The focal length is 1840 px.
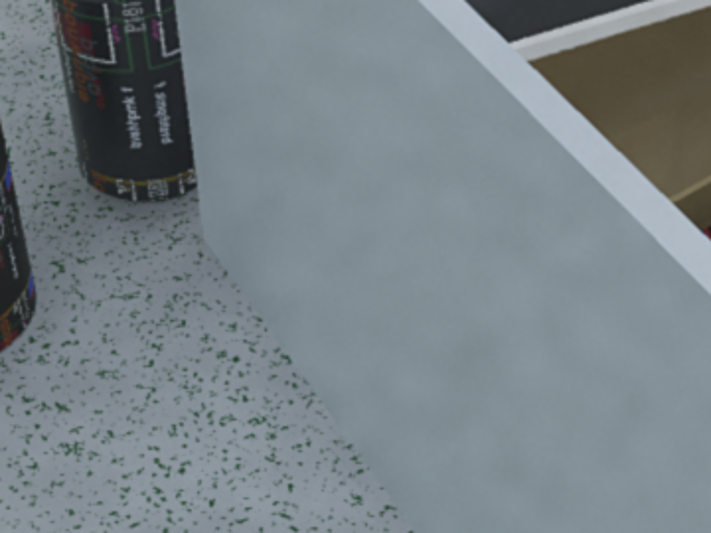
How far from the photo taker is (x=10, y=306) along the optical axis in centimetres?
69.7

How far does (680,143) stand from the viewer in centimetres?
60.6

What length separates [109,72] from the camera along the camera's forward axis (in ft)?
2.379

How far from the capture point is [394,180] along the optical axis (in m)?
0.540
